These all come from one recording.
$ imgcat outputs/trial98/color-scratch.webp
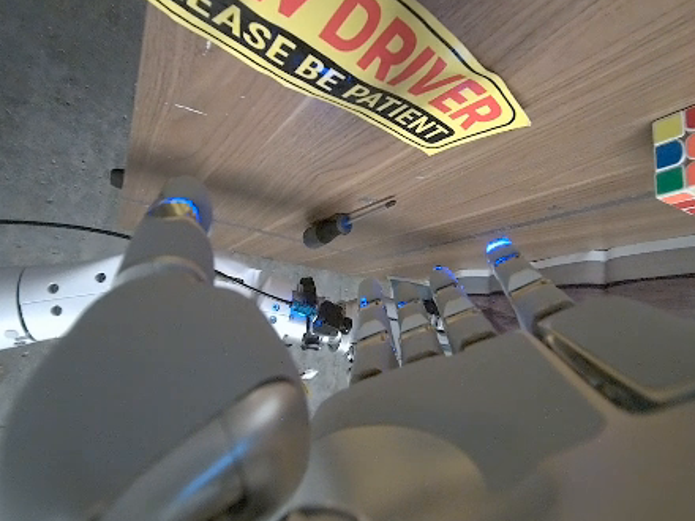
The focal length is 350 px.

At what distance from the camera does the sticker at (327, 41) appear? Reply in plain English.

The distance from the camera to the sticker at (327, 41) is 8.5 inches.

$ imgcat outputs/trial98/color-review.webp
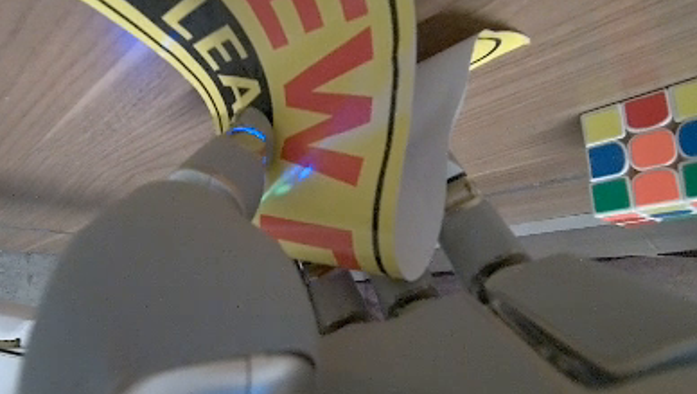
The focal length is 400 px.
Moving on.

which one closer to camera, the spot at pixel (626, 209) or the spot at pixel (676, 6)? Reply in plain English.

From the camera's viewpoint, the closer of the spot at pixel (626, 209) and the spot at pixel (676, 6) is the spot at pixel (676, 6).

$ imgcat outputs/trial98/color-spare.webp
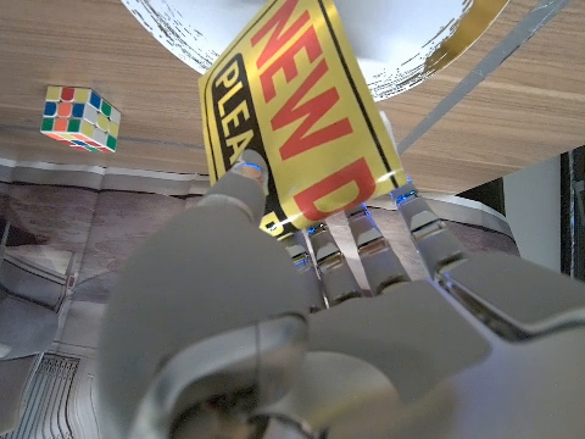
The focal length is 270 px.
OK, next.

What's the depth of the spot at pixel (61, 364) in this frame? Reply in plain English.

The spot at pixel (61, 364) is at a depth of 22.6 inches.

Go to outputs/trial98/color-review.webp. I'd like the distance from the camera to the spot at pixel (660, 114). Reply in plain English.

The camera sees the spot at pixel (660, 114) at a depth of 9.3 inches.

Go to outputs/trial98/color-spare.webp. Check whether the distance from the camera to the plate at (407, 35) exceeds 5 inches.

yes

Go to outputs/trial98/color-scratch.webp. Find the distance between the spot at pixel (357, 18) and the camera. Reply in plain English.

Along the camera's viewing axis, the spot at pixel (357, 18) is 7.8 inches out.

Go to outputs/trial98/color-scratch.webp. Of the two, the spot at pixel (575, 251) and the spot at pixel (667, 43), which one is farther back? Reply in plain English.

Of the spot at pixel (575, 251) and the spot at pixel (667, 43), the more remote from the camera is the spot at pixel (575, 251).

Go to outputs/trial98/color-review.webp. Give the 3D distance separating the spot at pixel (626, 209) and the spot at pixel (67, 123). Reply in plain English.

From the spot at pixel (626, 209) to the spot at pixel (67, 123) it is 12.1 inches.

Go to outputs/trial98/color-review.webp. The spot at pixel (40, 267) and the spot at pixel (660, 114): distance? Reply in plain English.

In the real scene, the spot at pixel (40, 267) and the spot at pixel (660, 114) are separated by 32.7 inches, point to point.

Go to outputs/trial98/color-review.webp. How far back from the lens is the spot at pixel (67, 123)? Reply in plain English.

The z-distance from the camera to the spot at pixel (67, 123) is 8.0 inches.

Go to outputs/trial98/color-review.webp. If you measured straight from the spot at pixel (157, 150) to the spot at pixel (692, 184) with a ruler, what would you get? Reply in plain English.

In the real scene, the spot at pixel (157, 150) and the spot at pixel (692, 184) are separated by 11.5 inches, point to point.

